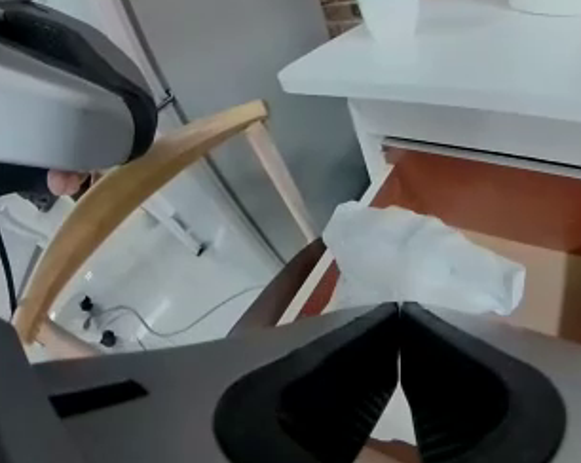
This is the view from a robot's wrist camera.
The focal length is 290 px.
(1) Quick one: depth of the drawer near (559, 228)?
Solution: Roughly 22.5 cm
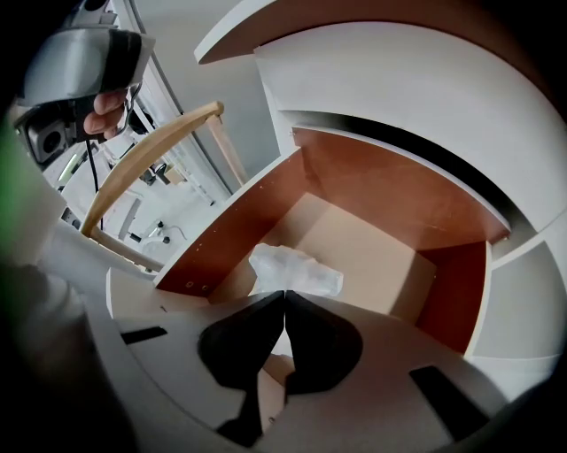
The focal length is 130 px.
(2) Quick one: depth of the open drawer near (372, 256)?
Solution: Roughly 18.0 cm
